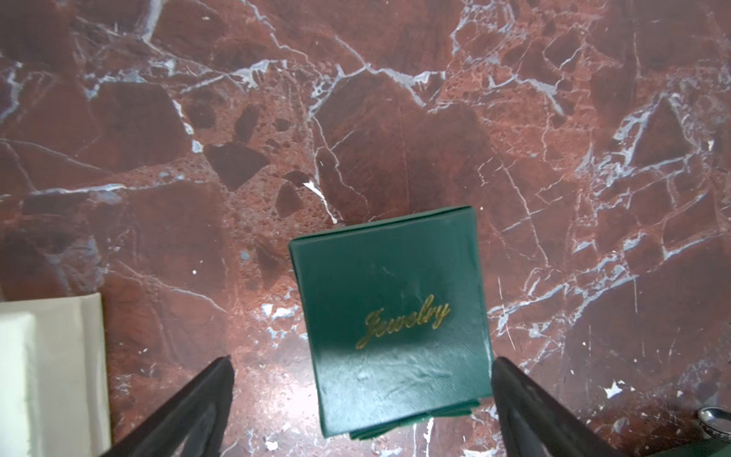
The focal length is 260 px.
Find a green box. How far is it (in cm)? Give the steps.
Pixel: (389, 278)
Endpoints: (380, 221), (415, 420)
Size in the image = √((415 - 380)² + (420 - 221)²) = 202 px
Physical size ≈ 8.7 cm
Distance from the camera = focal length × physical size / size in the image = 260 × 8.7 / 202 = 11.2 cm
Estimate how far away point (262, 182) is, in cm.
14.0
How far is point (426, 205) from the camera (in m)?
0.15
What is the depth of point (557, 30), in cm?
15.7
